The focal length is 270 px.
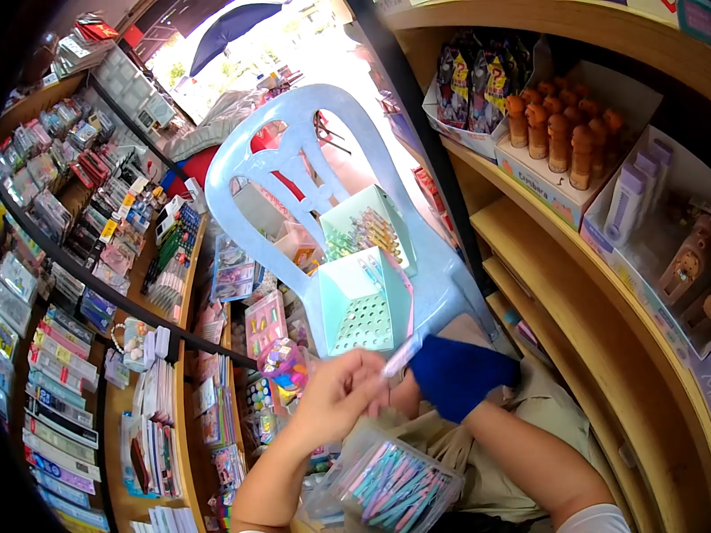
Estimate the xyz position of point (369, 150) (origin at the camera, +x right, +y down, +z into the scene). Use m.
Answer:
(0.029, -0.277, 0.615)

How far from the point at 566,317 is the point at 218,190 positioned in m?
0.768

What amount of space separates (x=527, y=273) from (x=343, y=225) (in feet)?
1.280

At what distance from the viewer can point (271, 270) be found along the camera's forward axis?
27.53 inches

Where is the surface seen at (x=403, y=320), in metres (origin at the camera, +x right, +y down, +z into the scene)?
(0.088, 0.100, 0.494)

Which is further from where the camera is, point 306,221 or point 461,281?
point 306,221

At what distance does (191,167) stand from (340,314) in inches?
52.76

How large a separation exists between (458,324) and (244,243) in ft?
2.475

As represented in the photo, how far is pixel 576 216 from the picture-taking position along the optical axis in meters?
0.172

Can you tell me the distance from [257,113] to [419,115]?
1.425ft

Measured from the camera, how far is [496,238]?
45.0 centimetres

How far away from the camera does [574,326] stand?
1.000 ft

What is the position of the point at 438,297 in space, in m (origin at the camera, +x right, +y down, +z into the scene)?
(0.161, 0.060, 0.517)

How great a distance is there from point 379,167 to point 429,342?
17.88 inches

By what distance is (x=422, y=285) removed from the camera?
22.15 inches

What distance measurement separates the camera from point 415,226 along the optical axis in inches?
26.08

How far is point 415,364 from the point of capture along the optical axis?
0.335 metres

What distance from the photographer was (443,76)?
30.7 cm

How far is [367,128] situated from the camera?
0.568m
